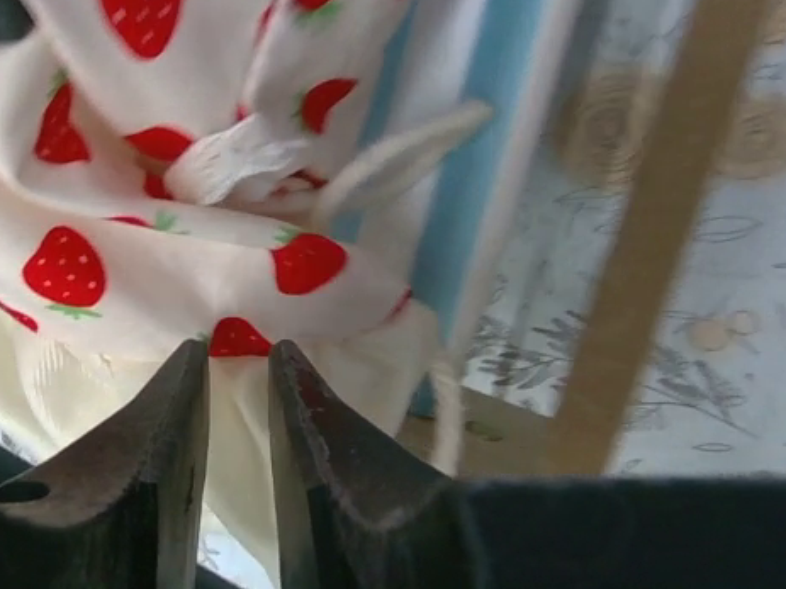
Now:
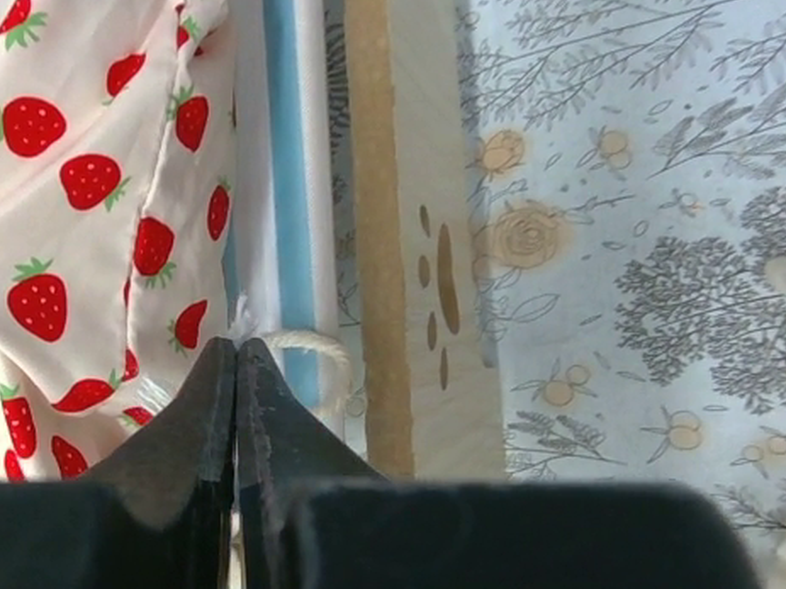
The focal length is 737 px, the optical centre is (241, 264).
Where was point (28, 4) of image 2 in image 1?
out of view
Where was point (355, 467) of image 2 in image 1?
on the gripper
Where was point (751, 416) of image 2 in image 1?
out of view
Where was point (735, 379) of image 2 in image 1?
out of view
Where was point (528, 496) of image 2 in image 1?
on the gripper
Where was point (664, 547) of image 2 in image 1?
on the gripper
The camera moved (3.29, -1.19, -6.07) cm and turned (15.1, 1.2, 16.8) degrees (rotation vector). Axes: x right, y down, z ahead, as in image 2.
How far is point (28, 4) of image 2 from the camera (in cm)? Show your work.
Match in image 1: out of view, so can't triangulate
Depth by eye ≈ 18.2 cm
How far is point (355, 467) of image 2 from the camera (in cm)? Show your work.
Match in image 1: it moves with the camera, so can't triangulate
Depth by eye ≈ 8.2 cm
